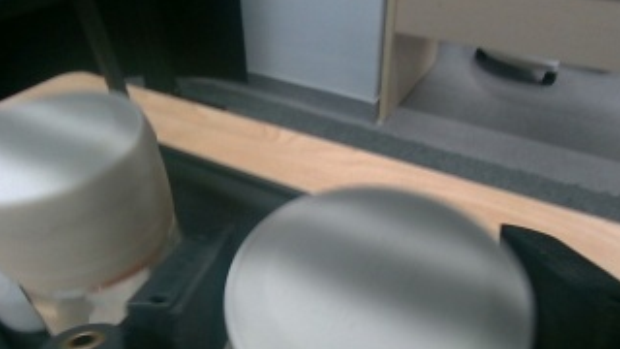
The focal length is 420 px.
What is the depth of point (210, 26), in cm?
161.6
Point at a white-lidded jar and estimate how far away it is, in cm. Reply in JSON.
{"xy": [378, 309], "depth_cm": 6.9}
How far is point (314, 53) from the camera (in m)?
1.659
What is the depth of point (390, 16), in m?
1.430
